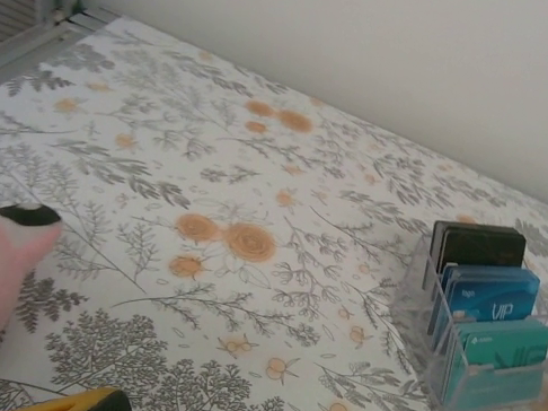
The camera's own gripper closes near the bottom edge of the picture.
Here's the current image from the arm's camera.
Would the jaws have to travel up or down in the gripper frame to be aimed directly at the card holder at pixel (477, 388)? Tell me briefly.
It's down in the gripper's frame.
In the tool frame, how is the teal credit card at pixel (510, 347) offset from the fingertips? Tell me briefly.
It's 4.7 inches right, 5.0 inches down and 7.2 inches forward.
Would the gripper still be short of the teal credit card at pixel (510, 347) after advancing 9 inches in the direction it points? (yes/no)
no
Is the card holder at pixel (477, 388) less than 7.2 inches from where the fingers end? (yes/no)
no
